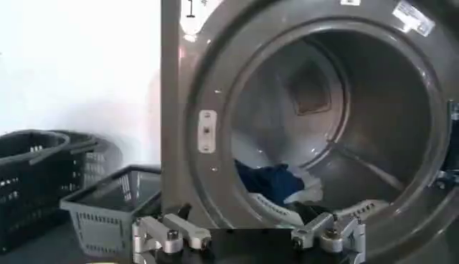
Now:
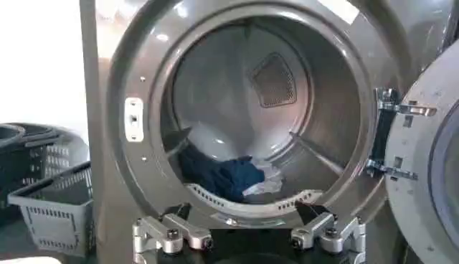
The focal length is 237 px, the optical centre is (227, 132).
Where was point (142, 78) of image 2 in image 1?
[216, 91]
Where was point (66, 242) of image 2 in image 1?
[113, 247]
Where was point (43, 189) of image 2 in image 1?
[88, 195]
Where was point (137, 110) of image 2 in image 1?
[210, 122]
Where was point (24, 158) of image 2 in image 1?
[68, 165]
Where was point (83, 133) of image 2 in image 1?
[117, 140]
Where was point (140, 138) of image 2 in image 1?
[211, 149]
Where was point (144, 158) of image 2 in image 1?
[214, 169]
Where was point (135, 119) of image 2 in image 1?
[207, 131]
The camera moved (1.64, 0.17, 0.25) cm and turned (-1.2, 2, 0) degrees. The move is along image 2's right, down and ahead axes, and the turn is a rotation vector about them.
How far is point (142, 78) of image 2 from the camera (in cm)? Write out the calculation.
In image 1: (216, 91)
Lens distortion: small
Without the rotation = (216, 91) rotated by (1.2, -2, 0) degrees = (208, 86)
Shift in x = 208 - 142 = 66 px
Pixels from centre = 208 - 227 = -19 px
Depth = (focal length * move right - pixels from centre * move ahead) / shift = (237 * 1.64 - (-19) * 0.25) / 66 = (388.68 - (-4.75)) / 66 = 393.43 / 66 = 6.0 cm
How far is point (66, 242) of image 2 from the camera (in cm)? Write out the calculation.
In image 1: (113, 247)
Lens distortion: small
Without the rotation = (113, 247) rotated by (1.2, -2, 0) degrees = (104, 243)
Shift in x = 104 - 66 = 38 px
Pixels from centre = 104 - 227 = -123 px
Depth = (focal length * move right - pixels from centre * move ahead) / shift = (237 * 1.64 - (-123) * 0.25) / 38 = (388.68 - (-30.75)) / 38 = 419.43 / 38 = 11.0 cm
